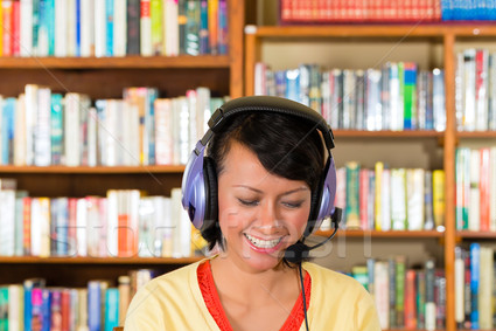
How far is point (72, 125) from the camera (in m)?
2.65
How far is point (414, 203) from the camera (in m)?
2.62
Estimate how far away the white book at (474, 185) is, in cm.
260.4
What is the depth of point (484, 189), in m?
2.60
